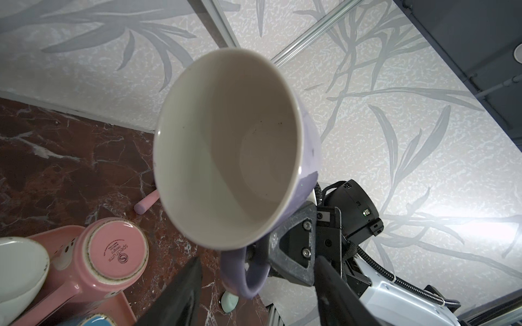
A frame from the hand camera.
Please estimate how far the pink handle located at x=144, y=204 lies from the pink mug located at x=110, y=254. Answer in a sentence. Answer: It's about 21.2 centimeters.
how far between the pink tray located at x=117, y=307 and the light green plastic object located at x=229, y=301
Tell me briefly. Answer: About 27.4 centimeters.
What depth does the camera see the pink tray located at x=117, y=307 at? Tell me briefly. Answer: 29.0 centimeters, roughly.
